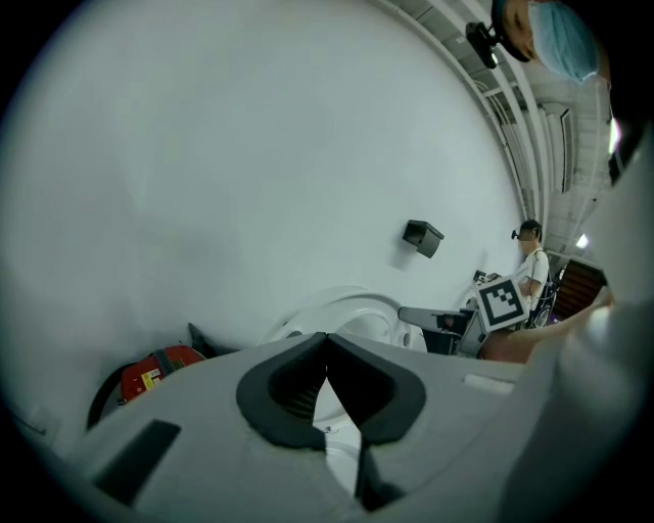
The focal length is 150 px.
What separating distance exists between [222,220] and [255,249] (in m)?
0.151

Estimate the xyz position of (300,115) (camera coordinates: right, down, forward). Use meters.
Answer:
(-0.092, -0.497, 0.418)

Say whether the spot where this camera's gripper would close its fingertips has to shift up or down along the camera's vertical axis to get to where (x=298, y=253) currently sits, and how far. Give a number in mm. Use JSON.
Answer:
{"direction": "up", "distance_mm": 72}

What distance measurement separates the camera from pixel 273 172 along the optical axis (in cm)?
45.3

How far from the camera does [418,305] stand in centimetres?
89.1

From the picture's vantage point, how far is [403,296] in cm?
80.9

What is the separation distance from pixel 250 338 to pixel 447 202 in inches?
48.74

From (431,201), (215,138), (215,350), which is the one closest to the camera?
(215,138)

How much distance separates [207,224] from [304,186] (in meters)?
0.348

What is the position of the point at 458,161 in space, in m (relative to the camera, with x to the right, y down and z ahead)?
(0.813, -0.605, 0.694)

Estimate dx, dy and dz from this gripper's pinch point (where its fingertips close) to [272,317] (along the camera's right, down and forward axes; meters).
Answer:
(-0.235, 0.188, 0.483)

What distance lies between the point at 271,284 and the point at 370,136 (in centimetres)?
70.2

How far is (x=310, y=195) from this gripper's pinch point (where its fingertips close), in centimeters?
49.3

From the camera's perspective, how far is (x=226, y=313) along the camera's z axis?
52.7 centimetres

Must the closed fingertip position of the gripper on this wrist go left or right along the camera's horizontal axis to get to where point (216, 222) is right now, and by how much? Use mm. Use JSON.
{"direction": "left", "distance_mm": 375}

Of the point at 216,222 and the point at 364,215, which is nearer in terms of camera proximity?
the point at 216,222

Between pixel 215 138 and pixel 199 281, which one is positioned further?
pixel 199 281

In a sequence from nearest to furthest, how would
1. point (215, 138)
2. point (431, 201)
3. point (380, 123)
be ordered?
point (215, 138), point (380, 123), point (431, 201)

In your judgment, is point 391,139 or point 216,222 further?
point 391,139

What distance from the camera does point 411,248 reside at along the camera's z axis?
73.0cm

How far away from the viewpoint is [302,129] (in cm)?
43.6

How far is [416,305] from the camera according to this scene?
2.898 ft

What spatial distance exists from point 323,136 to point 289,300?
2.081ft

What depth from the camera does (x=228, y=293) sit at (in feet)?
1.681

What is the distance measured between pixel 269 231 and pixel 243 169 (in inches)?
8.82

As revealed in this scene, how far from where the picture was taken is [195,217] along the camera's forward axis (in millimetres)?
409

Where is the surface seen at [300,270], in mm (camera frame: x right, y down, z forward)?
(-101, 43, 577)
